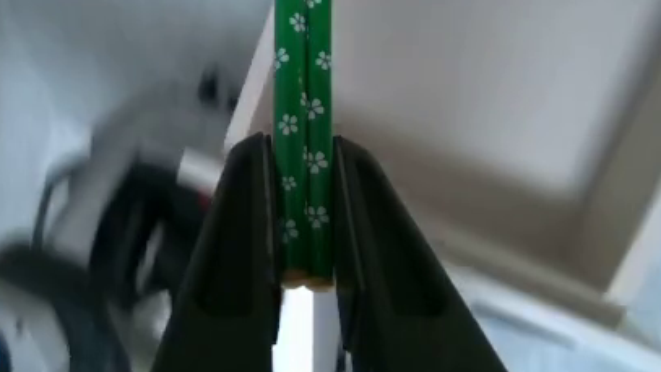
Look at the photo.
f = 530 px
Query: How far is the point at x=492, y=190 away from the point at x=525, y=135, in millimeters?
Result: 67 millimeters
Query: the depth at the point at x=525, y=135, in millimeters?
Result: 592 millimeters
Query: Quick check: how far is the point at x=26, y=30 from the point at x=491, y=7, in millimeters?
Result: 963 millimeters
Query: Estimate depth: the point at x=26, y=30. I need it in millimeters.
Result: 1062 millimeters
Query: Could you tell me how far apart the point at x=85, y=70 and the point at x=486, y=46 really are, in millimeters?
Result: 819 millimeters
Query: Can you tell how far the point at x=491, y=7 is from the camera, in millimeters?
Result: 587 millimeters
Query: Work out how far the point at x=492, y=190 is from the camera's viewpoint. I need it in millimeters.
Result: 601 millimeters
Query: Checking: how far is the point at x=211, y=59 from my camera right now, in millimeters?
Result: 992 millimeters
